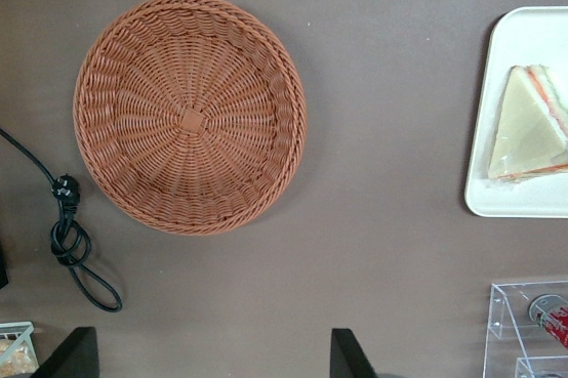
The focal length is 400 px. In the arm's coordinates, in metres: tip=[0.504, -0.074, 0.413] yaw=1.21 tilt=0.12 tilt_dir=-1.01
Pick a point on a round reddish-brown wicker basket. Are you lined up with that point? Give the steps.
Round reddish-brown wicker basket: at (190, 103)
Where the gripper would land: (257, 170)
Gap right in the image ~ -0.088 m
Gap up in the image ~ 0.089 m
Image right, in the arm's axes = (cos(yaw), sin(yaw)) = (cos(1.21), sin(1.21)) = (0.353, 0.936)
Image up, in the arm's axes = (-sin(yaw), cos(yaw)) = (-0.936, 0.353)
Move = gap right * image right + gap up * image up = -0.088 * (0.353, 0.936) + 0.089 * (-0.936, 0.353) = (-0.114, -0.051) m
New position = tip + move = (0.504, -0.074) + (-0.114, -0.051) = (0.390, -0.125) m
Length of the move = sqrt((-0.114)**2 + (-0.051)**2) = 0.125 m
Lined up (within 0.02 m)? 0.125 >= 0.02, so no
